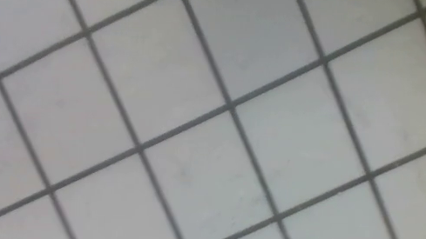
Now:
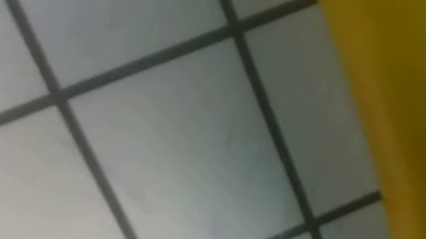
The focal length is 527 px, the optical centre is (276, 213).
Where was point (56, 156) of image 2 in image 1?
[317, 94]
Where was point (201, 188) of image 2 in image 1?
[397, 111]
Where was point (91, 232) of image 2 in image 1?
[333, 138]
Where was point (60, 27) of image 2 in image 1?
[323, 20]
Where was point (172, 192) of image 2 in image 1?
[380, 114]
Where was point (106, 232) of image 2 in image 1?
[342, 138]
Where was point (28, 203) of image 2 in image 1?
[301, 121]
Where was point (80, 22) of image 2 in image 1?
[334, 16]
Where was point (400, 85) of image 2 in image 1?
out of view
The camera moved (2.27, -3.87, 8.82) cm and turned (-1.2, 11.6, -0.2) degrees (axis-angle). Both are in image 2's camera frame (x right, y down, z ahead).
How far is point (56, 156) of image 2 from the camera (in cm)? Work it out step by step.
Match in image 1: (317, 94)
Lens distortion: small
With the camera's turn undone = (317, 94) rotated by (1.2, -11.6, 0.2) degrees = (210, 82)
Disparity in x = 210 − 56 = 154 px
Pixels from centre = 210 − 276 = -66 px
Depth = (focal length × move right − pixels from centre × move ahead) ÷ disparity = (527 × 2.27 − (-66) × 8.82) ÷ 154 = (1196.29 − (-582.12)) ÷ 154 = 1778.41 ÷ 154 = 11.5 cm
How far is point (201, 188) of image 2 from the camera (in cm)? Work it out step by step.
Match in image 1: (397, 111)
Lens distortion: small
With the camera's turn undone = (397, 111) rotated by (1.2, -11.6, 0.2) degrees = (289, 102)
Disparity in x = 289 − 201 = 88 px
Pixels from centre = 289 − 276 = 13 px
Depth = (focal length × move right − pixels from centre × move ahead) ÷ disparity = (527 × 2.27 − 13 × 8.82) ÷ 88 = (1196.29 − 114.66) ÷ 88 = 1081.63 ÷ 88 = 12.3 cm
